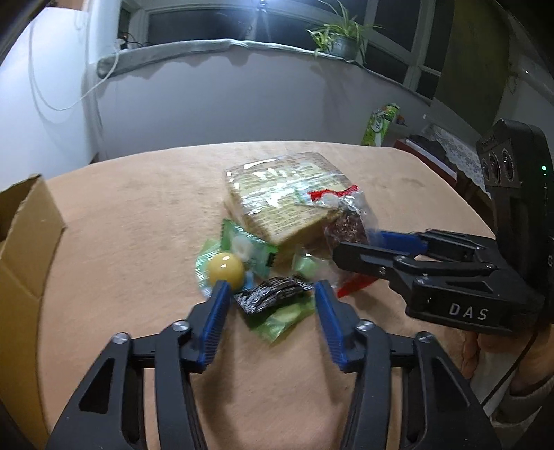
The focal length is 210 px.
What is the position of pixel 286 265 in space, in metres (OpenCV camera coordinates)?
(0.011, 0.026, 0.160)

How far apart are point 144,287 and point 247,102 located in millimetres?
679

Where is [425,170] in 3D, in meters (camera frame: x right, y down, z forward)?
(0.335, -0.133, 0.365)

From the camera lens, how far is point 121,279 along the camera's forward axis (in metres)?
0.128

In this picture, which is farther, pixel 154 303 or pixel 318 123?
pixel 318 123

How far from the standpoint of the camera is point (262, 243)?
13.6 cm

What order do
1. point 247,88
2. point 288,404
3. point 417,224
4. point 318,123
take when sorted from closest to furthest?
point 288,404 < point 417,224 < point 247,88 < point 318,123

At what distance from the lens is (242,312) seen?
0.130m

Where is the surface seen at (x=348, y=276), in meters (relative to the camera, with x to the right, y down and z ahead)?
(0.055, 0.034, 0.146)

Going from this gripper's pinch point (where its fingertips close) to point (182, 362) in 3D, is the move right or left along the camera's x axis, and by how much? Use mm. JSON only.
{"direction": "left", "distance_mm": 32}

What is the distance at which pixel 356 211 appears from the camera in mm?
149

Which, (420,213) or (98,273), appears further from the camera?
(420,213)

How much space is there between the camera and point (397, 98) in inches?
29.88

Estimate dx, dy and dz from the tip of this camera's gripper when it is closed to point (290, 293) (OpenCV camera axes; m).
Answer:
(0.011, 0.004, -0.001)

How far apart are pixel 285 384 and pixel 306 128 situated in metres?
0.839

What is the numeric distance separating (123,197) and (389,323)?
27.6 centimetres

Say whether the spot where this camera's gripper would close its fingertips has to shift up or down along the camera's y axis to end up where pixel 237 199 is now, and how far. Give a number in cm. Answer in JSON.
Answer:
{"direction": "up", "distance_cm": 5.9}

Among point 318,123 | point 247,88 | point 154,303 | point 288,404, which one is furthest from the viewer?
point 318,123

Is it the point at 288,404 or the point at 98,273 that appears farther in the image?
the point at 98,273

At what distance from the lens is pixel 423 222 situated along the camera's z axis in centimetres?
23.4

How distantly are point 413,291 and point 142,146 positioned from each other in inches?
30.88

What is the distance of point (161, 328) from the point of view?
0.366 ft

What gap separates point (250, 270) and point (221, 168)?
0.152m

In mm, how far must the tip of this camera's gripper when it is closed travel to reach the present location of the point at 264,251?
23

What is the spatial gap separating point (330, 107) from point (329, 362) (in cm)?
86.8

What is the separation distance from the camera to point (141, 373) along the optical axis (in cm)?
6.1

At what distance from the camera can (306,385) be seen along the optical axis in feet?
0.330
